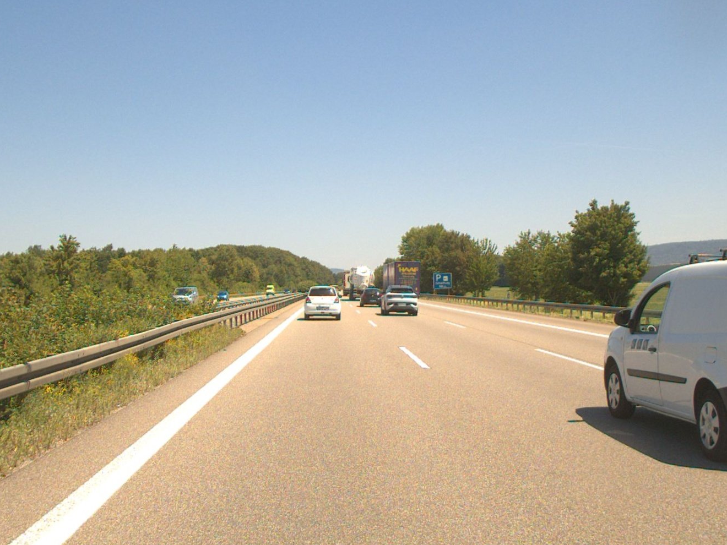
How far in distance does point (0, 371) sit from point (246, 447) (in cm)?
246

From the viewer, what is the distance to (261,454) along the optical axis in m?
8.09

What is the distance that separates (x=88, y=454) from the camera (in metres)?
8.06

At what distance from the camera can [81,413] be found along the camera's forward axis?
9850 mm

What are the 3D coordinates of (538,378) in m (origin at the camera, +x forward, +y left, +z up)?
(15.39, -3.02, -1.74)

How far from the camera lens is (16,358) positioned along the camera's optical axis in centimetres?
889

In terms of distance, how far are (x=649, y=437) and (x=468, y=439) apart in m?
1.96

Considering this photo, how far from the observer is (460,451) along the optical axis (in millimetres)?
8395

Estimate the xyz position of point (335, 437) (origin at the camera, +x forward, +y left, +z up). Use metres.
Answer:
(9.24, 0.29, -1.64)

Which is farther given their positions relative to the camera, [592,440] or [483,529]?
[592,440]

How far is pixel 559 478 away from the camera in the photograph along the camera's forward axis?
734cm

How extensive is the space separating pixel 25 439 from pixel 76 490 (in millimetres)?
1919

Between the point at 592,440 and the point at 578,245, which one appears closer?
the point at 592,440

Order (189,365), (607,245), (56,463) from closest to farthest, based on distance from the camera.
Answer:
1. (56,463)
2. (189,365)
3. (607,245)

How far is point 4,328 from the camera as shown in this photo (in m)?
9.43

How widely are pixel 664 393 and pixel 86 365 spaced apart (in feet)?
23.0

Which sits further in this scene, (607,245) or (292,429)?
(607,245)

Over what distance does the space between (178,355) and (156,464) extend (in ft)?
32.7

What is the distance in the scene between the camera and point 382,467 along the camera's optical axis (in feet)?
25.3

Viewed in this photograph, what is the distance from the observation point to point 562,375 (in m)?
15.9

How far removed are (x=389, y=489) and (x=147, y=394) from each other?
653cm

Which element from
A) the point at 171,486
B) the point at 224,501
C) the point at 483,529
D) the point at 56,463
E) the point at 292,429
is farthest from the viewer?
the point at 292,429

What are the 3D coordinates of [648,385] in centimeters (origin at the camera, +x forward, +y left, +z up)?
(990, -316, -119)
